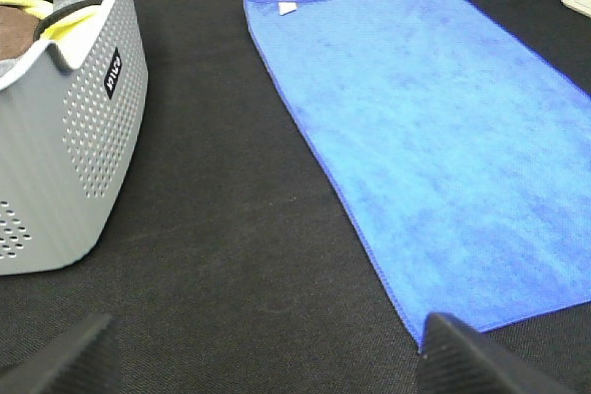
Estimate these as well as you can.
Prompt: To get my fingers lined up with the basket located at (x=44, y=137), which way and how far do I move sideways? No need to be exact. Say it as you would aloud.
Response: left: fifteen centimetres

Prompt: Along the approach vector, what's the offset from the TCP to the basket? No need to be exact. Say it as you would aloud.
Response: twenty-five centimetres

